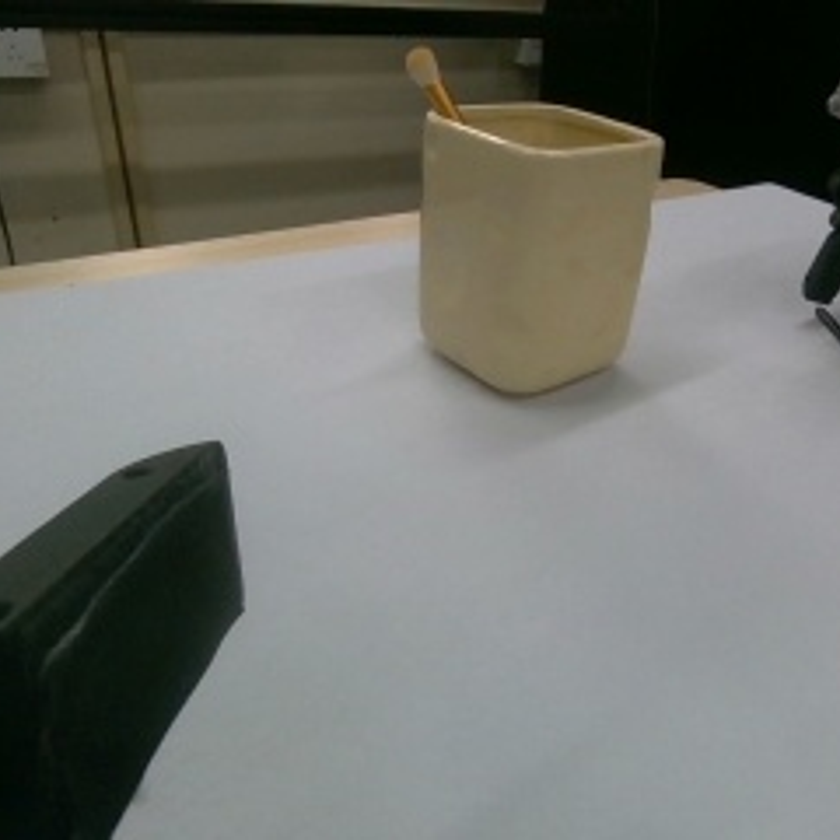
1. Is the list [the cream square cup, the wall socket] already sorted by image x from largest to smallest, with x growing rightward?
yes
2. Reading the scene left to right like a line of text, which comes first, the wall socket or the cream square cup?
the wall socket
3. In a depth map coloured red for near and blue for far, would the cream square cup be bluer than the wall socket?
no
